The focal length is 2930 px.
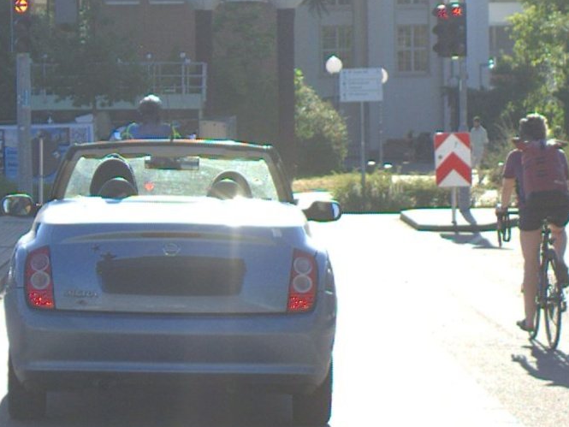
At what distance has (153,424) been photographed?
47.8 ft

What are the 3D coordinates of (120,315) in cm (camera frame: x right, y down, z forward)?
(-78, 48, 1395)

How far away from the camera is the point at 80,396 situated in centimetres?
1410

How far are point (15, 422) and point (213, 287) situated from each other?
1.29m

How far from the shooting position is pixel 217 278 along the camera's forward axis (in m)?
14.0

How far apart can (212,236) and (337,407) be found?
1.05m

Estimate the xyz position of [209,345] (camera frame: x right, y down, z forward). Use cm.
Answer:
(-36, 62, 1386)

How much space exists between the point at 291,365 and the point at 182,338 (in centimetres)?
53

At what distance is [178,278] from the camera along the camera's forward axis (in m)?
14.0

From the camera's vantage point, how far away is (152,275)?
13977mm

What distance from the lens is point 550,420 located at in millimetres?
15301

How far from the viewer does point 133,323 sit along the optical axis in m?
13.9

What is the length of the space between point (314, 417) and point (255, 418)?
32 centimetres

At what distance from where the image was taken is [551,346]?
20.2 m

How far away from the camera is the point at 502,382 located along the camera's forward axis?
1734cm

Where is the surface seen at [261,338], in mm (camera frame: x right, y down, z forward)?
(-110, 586, 13888)
